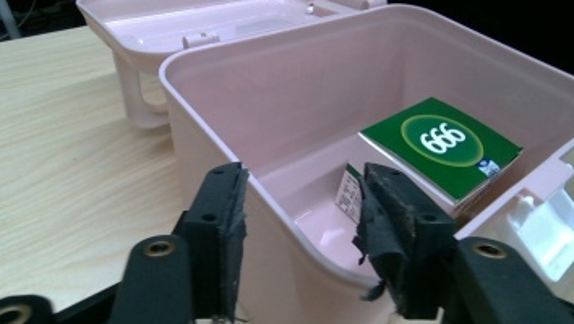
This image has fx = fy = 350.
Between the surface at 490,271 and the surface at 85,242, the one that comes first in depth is the surface at 490,271.
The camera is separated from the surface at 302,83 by 0.265 meters.
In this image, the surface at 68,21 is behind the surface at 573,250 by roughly 1.459 meters.
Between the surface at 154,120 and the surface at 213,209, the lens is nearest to the surface at 213,209.
